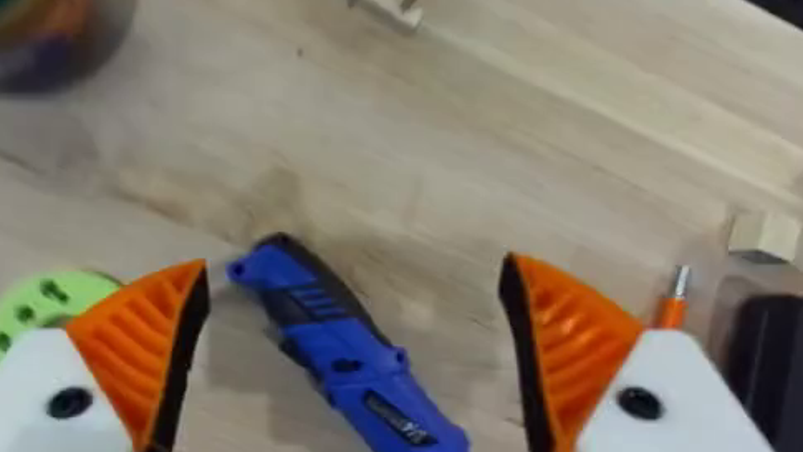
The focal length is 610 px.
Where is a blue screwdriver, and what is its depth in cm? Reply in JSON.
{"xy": [333, 341], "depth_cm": 33.7}
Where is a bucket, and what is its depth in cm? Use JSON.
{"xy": [12, 52], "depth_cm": 31.2}
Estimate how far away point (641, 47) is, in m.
0.444
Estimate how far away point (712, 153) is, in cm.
45.0
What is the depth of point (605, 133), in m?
0.436
